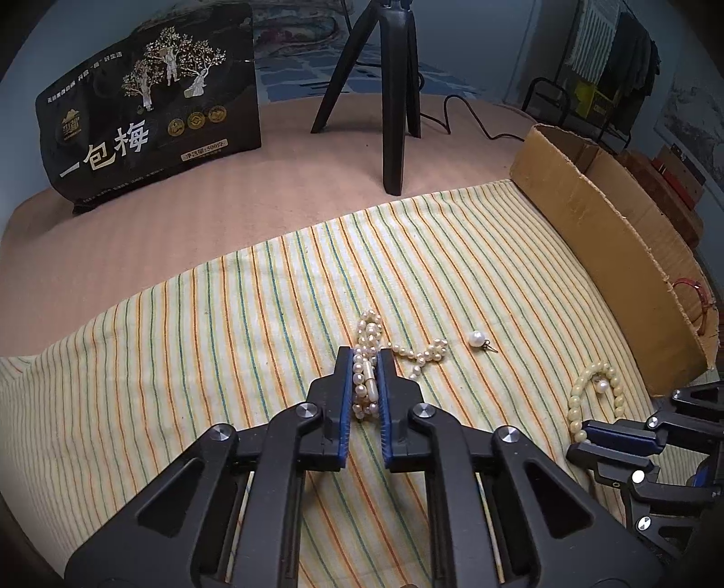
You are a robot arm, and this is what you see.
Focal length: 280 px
From where this photo was taken, how far away is the spot at (199, 111) in centimetres? Digits only.
Answer: 17.4
How far are the black tripod at pixel (389, 91) and the spot at (240, 452) from each other in centimetres? Digits only.
Answer: 22.6
Find the distance between the spot at (155, 413) and the camera. (in centimetres) Digits only.
Answer: 9.6
Depth to the black tripod at pixel (389, 91), please. (in centimetres) Digits only.
Answer: 17.0
dist the rack at pixel (548, 81) to the striped cloth at pixel (181, 362) in centimetres? Digits only.
Answer: 205.4
